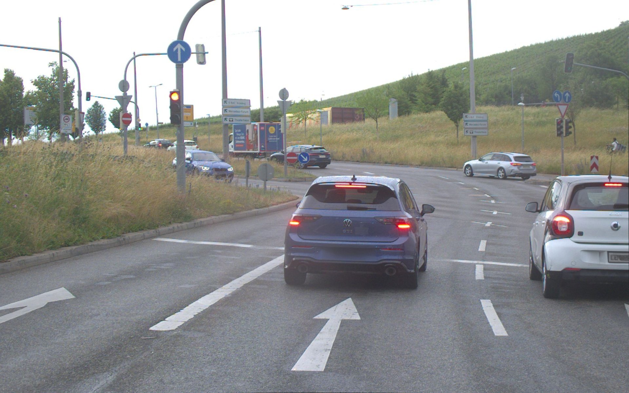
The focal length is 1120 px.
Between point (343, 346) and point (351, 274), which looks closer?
point (343, 346)

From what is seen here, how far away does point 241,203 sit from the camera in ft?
96.3

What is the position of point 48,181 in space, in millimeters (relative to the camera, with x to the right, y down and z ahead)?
(-4595, -190, 19519)

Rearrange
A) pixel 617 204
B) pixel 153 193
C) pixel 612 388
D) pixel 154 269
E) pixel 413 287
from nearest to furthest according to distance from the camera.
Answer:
pixel 612 388
pixel 617 204
pixel 413 287
pixel 154 269
pixel 153 193

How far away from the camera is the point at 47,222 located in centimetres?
1846

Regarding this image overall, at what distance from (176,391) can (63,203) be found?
40.4 ft

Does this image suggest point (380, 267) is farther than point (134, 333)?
Yes

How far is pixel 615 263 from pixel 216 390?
22.3ft

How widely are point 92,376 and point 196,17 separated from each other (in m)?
20.0

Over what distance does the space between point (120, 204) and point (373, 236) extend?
8506 millimetres

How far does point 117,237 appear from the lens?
812 inches

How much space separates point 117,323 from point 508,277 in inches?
289

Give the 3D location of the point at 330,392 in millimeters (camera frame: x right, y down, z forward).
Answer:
(126, 1383, 7823)

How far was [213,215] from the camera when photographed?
2715 centimetres

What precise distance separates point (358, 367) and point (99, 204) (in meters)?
14.1

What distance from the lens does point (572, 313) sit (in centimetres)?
1274

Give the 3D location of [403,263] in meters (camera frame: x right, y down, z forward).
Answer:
(1.13, 0.88, 13.97)

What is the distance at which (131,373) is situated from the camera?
8.39 metres

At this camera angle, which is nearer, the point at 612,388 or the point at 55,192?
the point at 612,388

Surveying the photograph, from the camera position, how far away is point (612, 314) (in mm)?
12394

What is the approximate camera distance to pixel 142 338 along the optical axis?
10082 mm

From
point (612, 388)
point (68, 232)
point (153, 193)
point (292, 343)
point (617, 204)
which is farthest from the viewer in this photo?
point (153, 193)

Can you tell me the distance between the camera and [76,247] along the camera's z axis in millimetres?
18584
